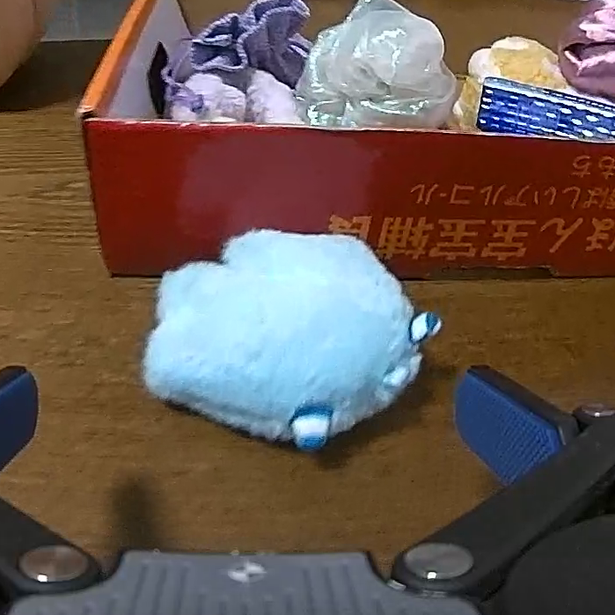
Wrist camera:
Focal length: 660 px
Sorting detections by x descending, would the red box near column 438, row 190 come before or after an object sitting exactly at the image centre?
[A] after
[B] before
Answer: [B] before
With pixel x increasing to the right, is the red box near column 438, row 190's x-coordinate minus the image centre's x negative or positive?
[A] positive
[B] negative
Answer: [A] positive
